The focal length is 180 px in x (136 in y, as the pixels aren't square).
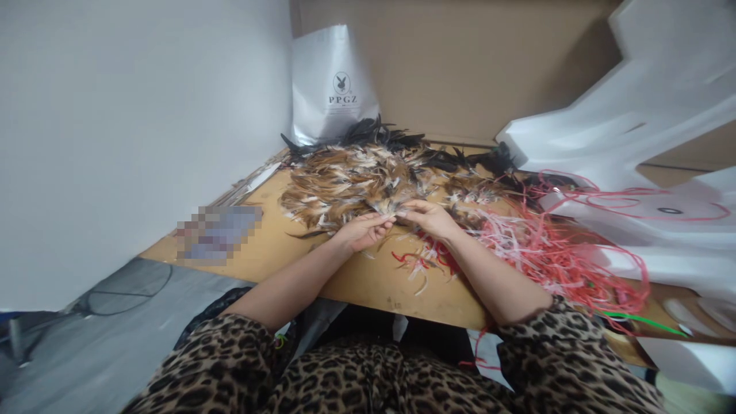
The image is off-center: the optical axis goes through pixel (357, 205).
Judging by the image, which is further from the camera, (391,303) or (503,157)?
(503,157)

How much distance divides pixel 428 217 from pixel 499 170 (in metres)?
0.473

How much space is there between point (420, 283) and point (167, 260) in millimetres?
477

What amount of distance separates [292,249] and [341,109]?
0.507 m

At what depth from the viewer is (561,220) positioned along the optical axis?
446 millimetres

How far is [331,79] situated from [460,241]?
0.572m

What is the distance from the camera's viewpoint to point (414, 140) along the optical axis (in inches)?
27.01

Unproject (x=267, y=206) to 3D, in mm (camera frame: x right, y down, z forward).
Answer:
(-219, 3, 444)

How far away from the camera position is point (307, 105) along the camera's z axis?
52.1cm

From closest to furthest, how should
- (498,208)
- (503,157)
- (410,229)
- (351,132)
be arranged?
(410,229) → (498,208) → (351,132) → (503,157)

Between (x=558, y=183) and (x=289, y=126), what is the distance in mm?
849

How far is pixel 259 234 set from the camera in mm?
434

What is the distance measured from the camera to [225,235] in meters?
0.390

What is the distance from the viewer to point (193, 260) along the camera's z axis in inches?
13.74

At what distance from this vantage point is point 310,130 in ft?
1.878

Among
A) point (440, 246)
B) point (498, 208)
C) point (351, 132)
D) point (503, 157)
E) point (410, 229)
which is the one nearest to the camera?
point (440, 246)

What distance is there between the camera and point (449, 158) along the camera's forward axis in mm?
617

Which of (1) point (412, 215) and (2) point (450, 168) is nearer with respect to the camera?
(1) point (412, 215)

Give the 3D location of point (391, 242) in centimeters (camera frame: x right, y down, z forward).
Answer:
(7.5, 10.7, 38.7)

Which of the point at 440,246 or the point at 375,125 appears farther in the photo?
the point at 375,125

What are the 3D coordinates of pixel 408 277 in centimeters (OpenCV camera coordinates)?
(9.5, 17.6, 33.3)

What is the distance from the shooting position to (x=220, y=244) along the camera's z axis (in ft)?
1.261

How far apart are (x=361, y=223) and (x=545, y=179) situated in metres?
0.590
